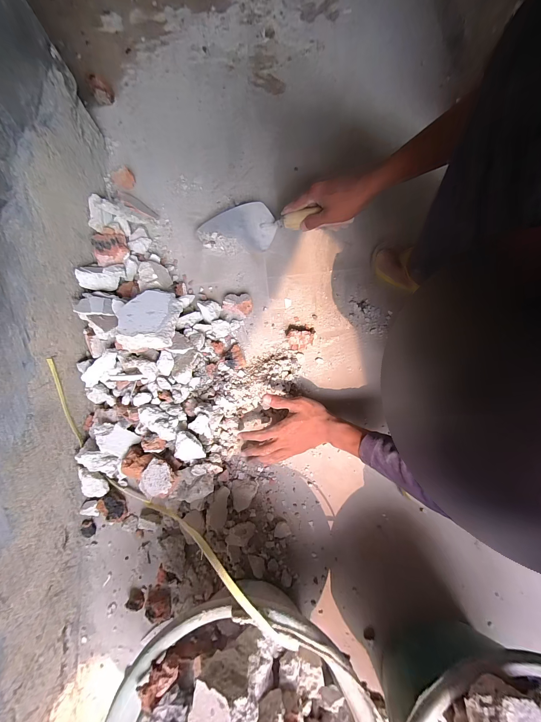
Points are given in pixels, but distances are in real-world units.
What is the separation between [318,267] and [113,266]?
392 millimetres

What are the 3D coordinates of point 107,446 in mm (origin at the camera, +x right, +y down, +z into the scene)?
(-264, 138, 436)

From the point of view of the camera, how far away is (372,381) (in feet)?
1.586

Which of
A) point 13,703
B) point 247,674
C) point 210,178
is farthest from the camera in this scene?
point 210,178

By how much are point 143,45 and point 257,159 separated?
0.451 m

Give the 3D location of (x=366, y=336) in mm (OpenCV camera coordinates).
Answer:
(180, -46, 501)

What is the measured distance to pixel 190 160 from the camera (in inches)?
23.21

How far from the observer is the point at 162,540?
43.4 cm

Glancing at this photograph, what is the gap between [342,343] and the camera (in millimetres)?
502

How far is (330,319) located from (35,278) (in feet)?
1.575

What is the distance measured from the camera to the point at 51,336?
1.390ft

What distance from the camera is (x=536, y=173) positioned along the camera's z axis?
189 mm

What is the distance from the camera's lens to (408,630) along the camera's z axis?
0.397 meters

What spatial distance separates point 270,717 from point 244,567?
0.192 meters

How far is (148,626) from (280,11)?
134.9 centimetres

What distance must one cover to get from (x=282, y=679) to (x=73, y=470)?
404mm

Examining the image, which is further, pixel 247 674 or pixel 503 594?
pixel 503 594

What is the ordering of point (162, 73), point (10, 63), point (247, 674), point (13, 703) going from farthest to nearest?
point (162, 73), point (10, 63), point (13, 703), point (247, 674)

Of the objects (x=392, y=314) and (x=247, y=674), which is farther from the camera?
(x=392, y=314)

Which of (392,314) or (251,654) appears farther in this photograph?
(392,314)

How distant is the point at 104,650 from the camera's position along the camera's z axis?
0.420 metres

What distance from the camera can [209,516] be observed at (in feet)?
1.395

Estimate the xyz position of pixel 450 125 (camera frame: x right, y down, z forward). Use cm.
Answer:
(22.2, -29.0, 33.2)
